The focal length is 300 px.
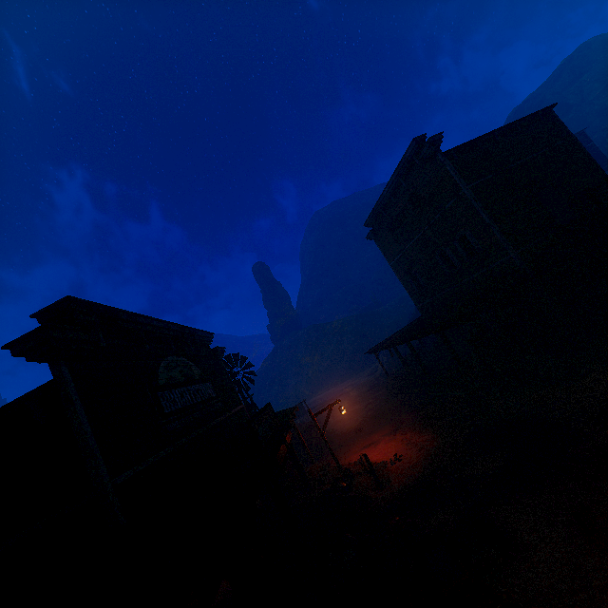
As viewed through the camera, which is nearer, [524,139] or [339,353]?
[524,139]

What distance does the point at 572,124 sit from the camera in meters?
62.5

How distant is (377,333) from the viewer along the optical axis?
57844 millimetres

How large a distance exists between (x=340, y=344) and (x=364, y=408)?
34609mm

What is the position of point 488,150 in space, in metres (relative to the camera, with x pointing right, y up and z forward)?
(9.75, 8.10, 16.05)

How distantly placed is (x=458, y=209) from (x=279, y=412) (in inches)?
550

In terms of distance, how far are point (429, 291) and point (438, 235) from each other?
4700mm

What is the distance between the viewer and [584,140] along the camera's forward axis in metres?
40.7

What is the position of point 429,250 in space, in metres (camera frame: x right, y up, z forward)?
(8.16, 3.48, 19.70)

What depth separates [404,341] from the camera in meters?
19.0

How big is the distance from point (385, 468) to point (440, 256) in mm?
12920

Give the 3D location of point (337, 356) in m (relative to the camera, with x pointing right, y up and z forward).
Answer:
(6.45, -10.09, 58.16)

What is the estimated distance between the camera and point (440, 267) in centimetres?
1956

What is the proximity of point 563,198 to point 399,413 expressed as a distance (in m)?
14.7

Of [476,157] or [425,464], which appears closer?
[425,464]

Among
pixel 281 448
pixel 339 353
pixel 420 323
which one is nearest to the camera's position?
pixel 281 448

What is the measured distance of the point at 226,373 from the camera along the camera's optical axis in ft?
50.3

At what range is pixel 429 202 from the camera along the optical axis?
17.8 m

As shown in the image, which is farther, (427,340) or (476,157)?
(427,340)

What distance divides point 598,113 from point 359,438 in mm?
79803

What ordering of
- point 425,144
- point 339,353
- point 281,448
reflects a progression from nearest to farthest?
point 281,448
point 425,144
point 339,353

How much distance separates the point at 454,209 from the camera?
16453 mm

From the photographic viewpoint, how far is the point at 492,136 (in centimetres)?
1633
